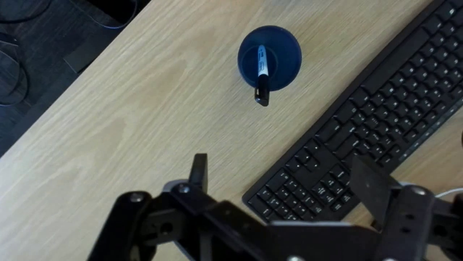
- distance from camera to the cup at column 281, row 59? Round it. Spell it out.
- Thirty-one centimetres.
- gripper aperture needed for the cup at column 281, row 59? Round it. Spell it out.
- Eight centimetres.
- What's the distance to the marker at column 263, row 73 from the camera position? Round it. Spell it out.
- Thirty centimetres.
